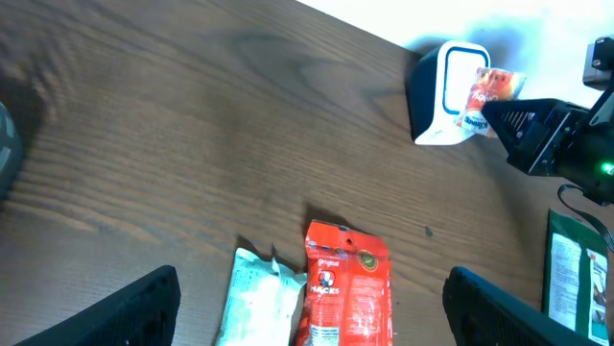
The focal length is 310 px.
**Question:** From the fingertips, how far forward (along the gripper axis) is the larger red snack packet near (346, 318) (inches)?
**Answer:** about 6.3 inches

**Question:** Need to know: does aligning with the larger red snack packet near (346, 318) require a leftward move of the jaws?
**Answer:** no

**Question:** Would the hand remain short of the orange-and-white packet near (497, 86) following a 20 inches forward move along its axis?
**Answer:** no

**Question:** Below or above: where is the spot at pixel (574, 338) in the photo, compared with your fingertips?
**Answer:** below

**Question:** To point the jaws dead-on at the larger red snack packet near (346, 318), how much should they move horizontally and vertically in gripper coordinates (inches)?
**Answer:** right by 1.6 inches, down by 8.4 inches

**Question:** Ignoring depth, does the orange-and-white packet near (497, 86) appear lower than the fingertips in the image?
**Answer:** no

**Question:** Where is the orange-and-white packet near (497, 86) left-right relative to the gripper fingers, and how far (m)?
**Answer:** right by 0.212 metres

